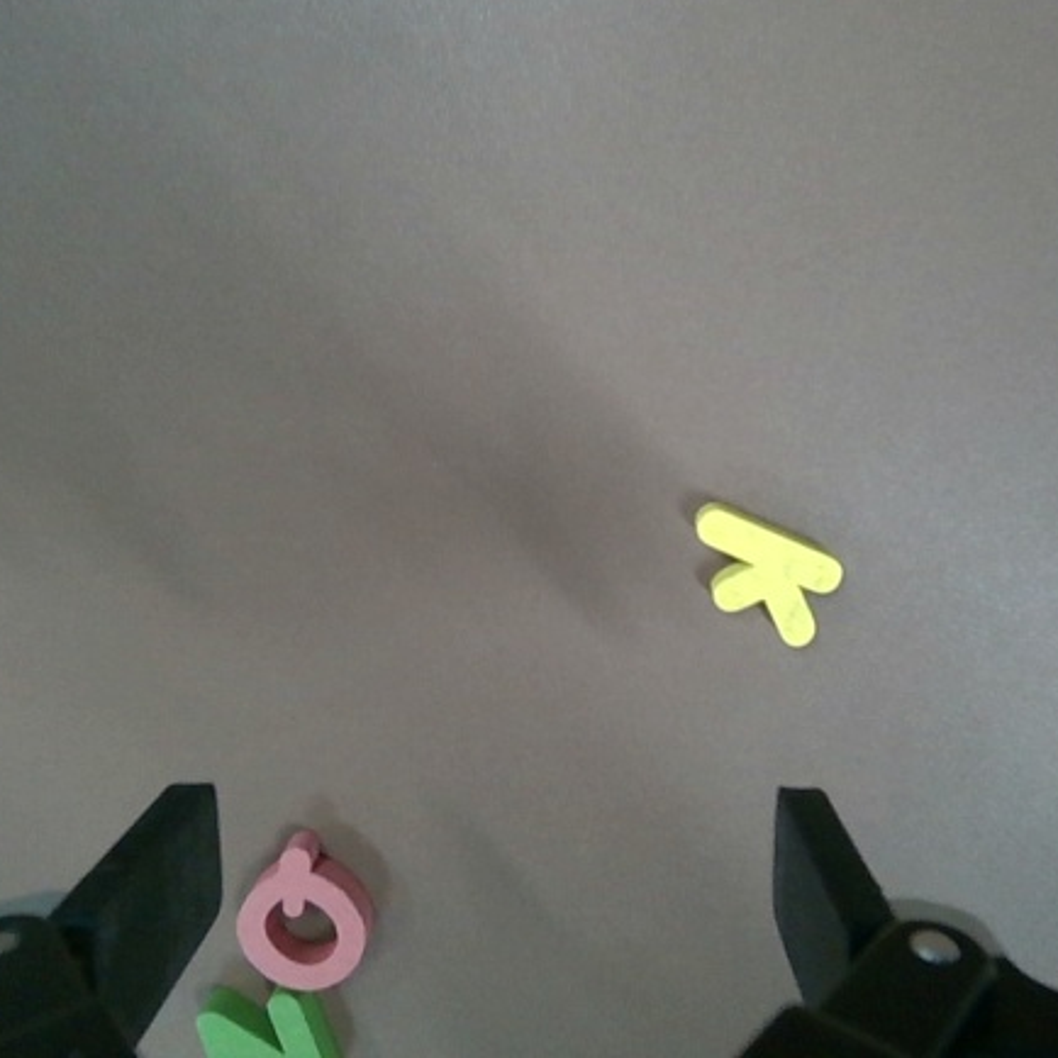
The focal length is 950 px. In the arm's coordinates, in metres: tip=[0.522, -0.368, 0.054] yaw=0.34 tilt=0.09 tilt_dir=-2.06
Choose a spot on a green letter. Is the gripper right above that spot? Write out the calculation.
Green letter: pixel (269, 1025)
Spot straight below the gripper: (530, 706)
Gap right in the picture ≈ -0.069 m
Gap up in the picture ≈ -0.088 m
Picture right, in the arm's axes = (cos(yaw), sin(yaw)) = (cos(0.34), sin(0.34)) = (0.943, 0.333)
Picture up, in the arm's axes = (-sin(yaw), cos(yaw)) = (-0.333, 0.943)
Move = gap right × picture right + gap up × picture up = -0.069 × (0.943, 0.333) + (-0.088) × (-0.333, 0.943) = (-0.036, -0.106) m
New position = tip + move = (0.522, -0.368) + (-0.036, -0.106) = (0.486, -0.474) m
Length of the move = √((-0.036)² + (-0.106)²) = 0.112 m
Lined up (within 0.02 m)? 0.112 ≥ 0.02, so no
